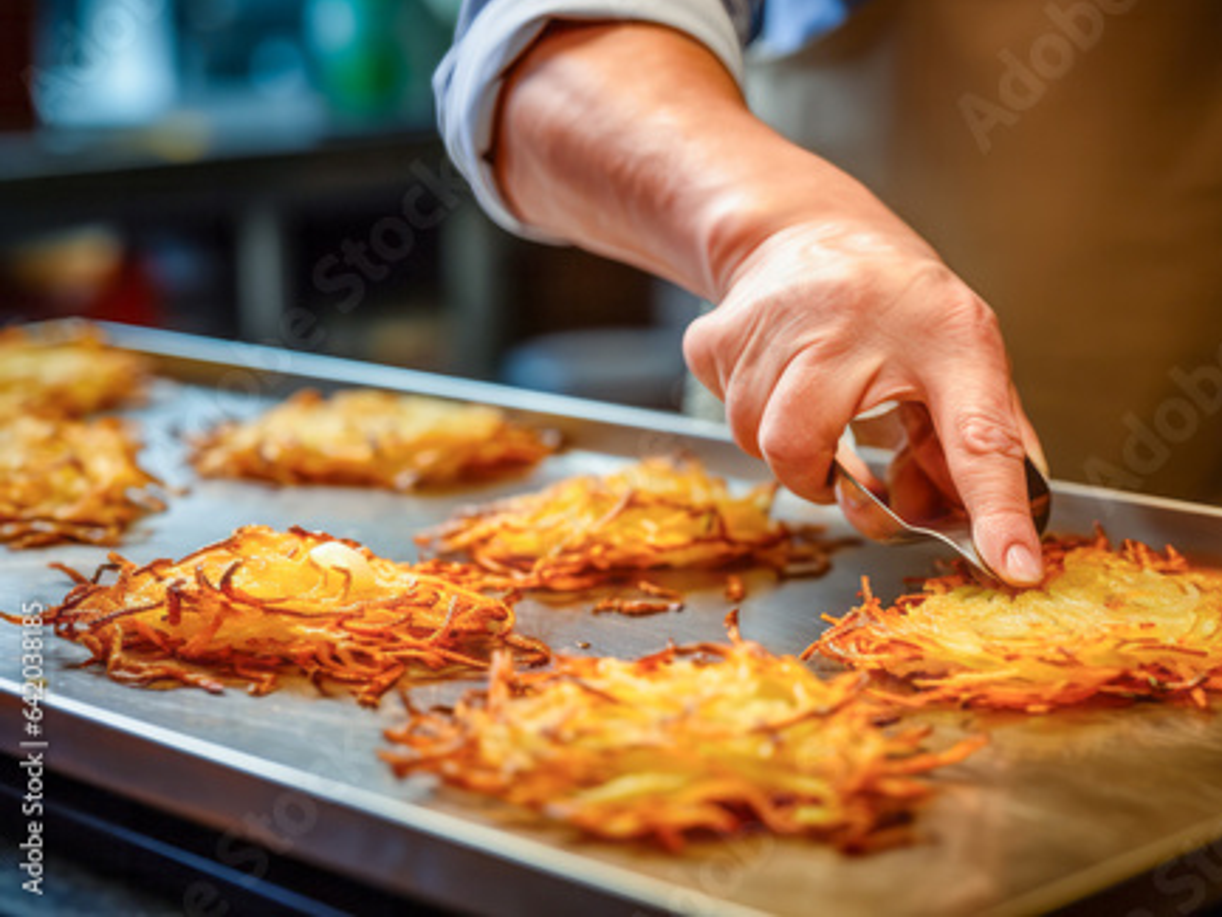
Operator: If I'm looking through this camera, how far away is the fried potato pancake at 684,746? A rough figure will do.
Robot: I'd say 59 centimetres.
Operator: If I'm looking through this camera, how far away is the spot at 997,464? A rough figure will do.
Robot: I'd say 70 centimetres.
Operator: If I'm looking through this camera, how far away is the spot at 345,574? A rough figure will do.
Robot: I'd say 70 centimetres.
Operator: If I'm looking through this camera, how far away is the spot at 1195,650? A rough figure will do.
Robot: I'd say 67 centimetres.
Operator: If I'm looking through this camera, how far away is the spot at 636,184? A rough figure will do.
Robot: I'd say 80 centimetres.
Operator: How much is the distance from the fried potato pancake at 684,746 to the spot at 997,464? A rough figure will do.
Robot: Looks like 15 centimetres.
